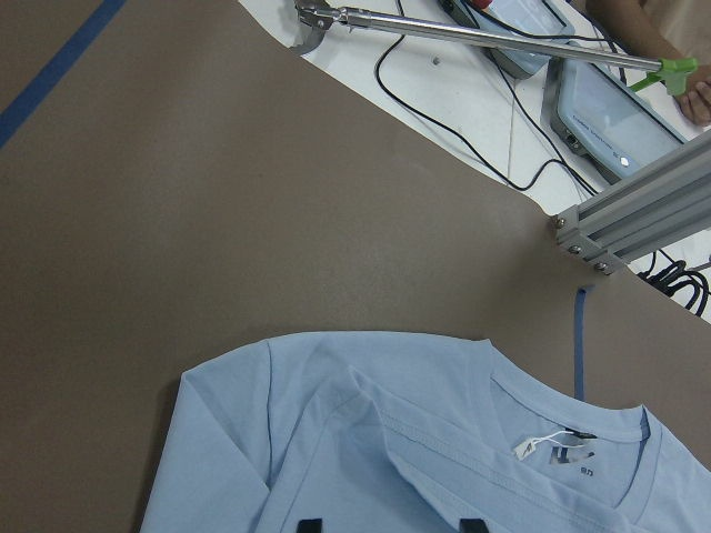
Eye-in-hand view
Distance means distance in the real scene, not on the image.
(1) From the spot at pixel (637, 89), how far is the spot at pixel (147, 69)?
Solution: My estimate is 35.4 inches.
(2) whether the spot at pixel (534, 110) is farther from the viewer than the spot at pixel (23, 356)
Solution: Yes
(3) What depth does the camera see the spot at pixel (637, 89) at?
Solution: Looks like 36.2 inches.
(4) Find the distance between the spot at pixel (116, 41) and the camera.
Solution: Depth: 11.9 inches.
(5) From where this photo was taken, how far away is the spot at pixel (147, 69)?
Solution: 12.0 inches from the camera.
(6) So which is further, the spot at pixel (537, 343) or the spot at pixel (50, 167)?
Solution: The spot at pixel (537, 343) lies farther out.
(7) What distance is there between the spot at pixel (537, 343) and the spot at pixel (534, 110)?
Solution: Close to 18.5 inches.
